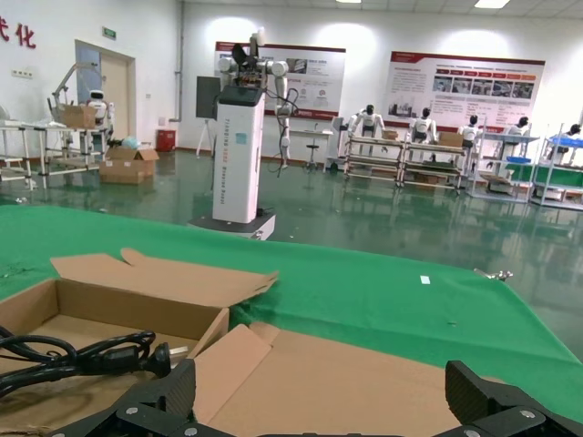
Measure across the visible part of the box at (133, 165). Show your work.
Physical span ≈ 69.3 cm
Opposite edges: (100, 164), (154, 167)
Apparent span = √((154 - 100)² + (167 - 164)²) = 54 px
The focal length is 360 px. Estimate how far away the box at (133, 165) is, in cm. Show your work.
Distance = focal length × physical span / apparent span = 360 × 69.3 / 54 = 462.0 cm
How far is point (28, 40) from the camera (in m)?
4.55
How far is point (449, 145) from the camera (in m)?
5.81
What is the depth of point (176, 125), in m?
7.16
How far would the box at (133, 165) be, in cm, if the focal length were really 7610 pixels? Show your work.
Distance = focal length × physical span / apparent span = 7610 × 69.3 / 54 = 9766.2 cm
